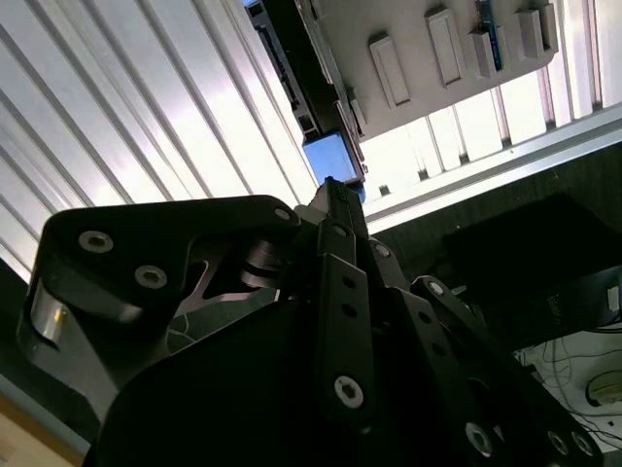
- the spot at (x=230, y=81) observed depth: 0.329m
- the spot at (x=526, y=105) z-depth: 0.335m
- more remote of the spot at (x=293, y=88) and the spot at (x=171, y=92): The spot at (x=171, y=92)
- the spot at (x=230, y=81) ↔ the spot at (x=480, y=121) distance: 0.223m
